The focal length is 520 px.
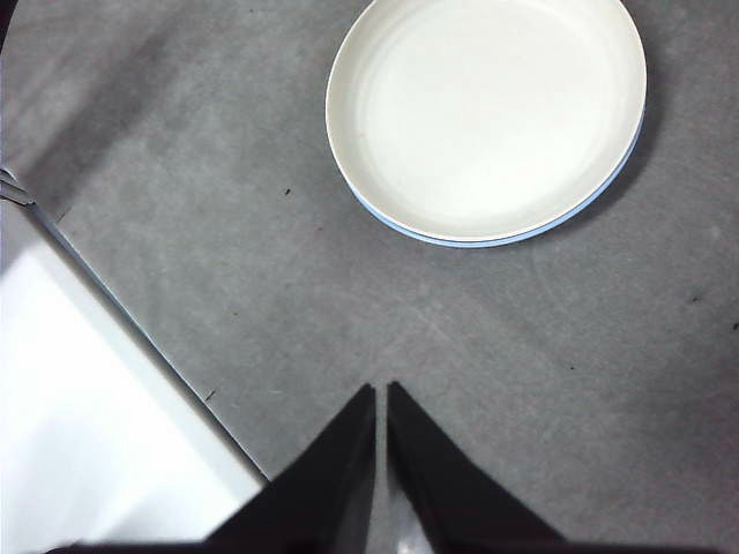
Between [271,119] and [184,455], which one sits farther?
[271,119]

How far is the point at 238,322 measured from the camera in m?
0.374

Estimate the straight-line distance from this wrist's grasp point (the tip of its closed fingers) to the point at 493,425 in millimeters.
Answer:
205

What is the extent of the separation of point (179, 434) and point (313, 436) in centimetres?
9.9

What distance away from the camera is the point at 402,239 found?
0.358 m

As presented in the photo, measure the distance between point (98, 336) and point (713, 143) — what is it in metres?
0.446

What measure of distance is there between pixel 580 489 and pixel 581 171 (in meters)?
0.186

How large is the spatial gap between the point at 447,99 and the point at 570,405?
21.9 centimetres

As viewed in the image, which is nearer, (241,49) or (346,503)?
(346,503)

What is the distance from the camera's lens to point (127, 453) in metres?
0.368

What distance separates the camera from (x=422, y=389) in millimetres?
326

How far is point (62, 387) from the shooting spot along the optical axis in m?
0.399

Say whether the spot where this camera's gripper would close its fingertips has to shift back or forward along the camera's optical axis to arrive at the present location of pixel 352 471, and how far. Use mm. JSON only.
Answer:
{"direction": "back", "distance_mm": 40}

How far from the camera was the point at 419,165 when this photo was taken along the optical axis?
0.359m

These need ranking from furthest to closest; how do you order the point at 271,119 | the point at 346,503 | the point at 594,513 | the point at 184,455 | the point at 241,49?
the point at 241,49 > the point at 271,119 > the point at 184,455 > the point at 594,513 > the point at 346,503

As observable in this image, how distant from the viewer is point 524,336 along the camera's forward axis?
1.038 feet

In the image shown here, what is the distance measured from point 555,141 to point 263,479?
28.9cm

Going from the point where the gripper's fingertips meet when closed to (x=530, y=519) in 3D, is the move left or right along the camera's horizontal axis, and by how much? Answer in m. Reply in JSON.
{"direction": "right", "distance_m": 0.020}

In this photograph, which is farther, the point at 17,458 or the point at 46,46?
the point at 46,46

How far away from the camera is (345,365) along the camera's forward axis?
344mm

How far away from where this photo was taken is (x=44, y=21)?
1.734ft

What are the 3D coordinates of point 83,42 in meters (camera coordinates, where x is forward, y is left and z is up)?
(0.502, 0.284, 0.225)

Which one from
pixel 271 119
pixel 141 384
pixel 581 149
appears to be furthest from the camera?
pixel 271 119

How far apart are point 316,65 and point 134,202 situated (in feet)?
0.612

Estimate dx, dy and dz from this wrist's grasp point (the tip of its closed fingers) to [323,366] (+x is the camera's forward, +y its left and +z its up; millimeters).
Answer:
(224, 38, -31)

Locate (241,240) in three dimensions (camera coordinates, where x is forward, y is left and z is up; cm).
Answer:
(39.2, 10.3, 2.6)

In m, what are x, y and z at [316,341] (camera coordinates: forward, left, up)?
(0.354, 0.042, -0.045)
